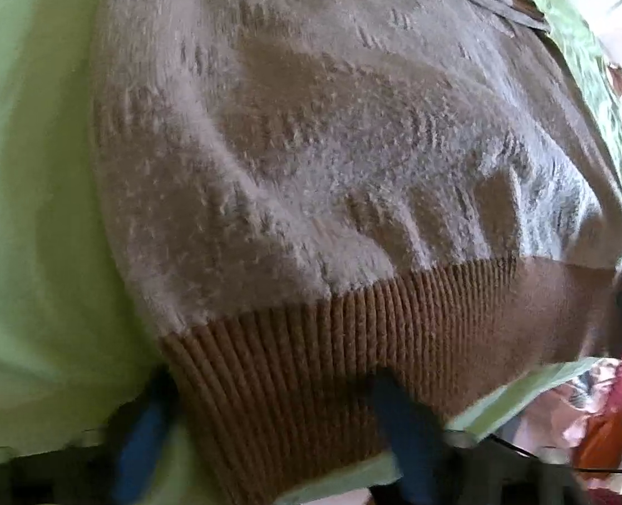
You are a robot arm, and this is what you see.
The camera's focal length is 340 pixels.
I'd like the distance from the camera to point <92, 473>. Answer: ~5.3 cm
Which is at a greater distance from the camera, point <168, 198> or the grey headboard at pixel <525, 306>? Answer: The camera can't see the grey headboard from here.
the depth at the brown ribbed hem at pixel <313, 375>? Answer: ~11.1 cm
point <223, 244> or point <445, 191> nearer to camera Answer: Point <223, 244>
